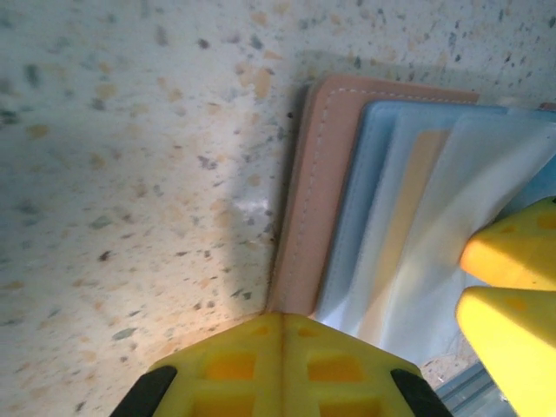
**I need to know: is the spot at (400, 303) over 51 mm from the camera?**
Yes.

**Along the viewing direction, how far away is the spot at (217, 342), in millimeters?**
73 mm.

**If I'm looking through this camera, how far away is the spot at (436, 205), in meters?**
0.107 m.

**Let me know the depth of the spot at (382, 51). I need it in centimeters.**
7.8 cm.

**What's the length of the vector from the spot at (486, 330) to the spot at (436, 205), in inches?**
1.6 in.

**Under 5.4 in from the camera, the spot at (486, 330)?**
Yes.

